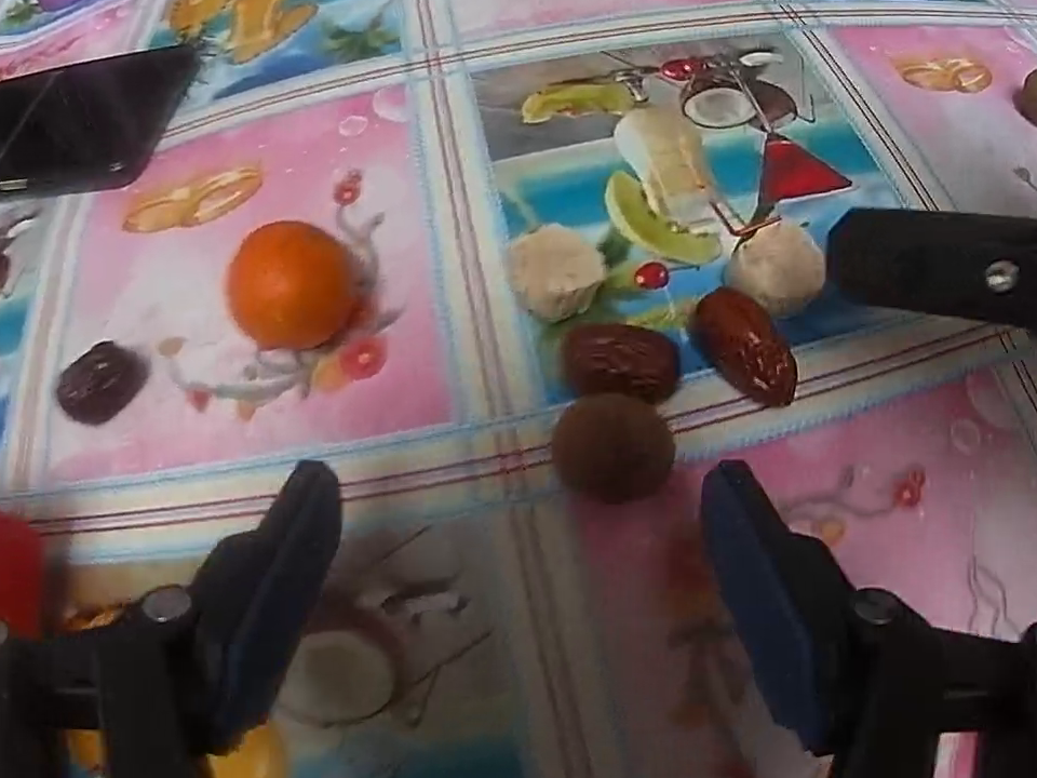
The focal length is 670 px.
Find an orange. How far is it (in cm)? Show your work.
Location: (291, 272)
Endpoints: (292, 222), (292, 349)
Size in pixels = 349 - 222 = 127 px
Actual size ≈ 3.1 cm
Distance from the camera = focal length * actual size / size in pixels = 670 * 3.1 / 127 = 16.4 cm
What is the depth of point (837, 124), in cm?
20.3
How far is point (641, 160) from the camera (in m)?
0.20
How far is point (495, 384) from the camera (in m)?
0.16
